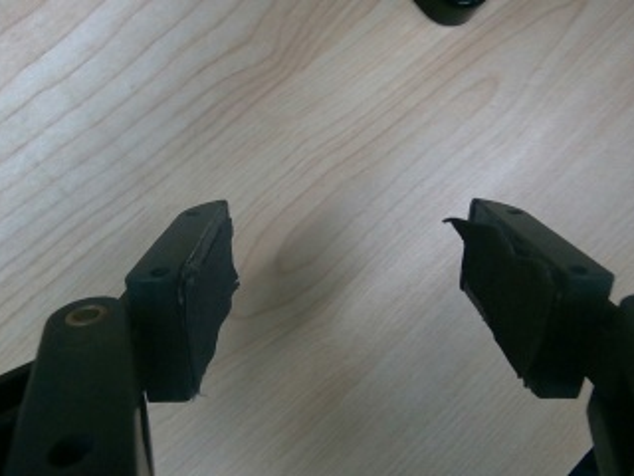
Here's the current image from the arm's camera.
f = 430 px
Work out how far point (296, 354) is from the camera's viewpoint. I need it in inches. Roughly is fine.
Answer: 6 inches
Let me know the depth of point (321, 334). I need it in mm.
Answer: 148 millimetres
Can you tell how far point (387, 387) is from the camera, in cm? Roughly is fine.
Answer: 15 centimetres
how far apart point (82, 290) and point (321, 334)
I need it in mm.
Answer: 79 millimetres
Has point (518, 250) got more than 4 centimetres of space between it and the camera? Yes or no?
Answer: yes
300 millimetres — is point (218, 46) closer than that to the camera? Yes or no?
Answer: yes
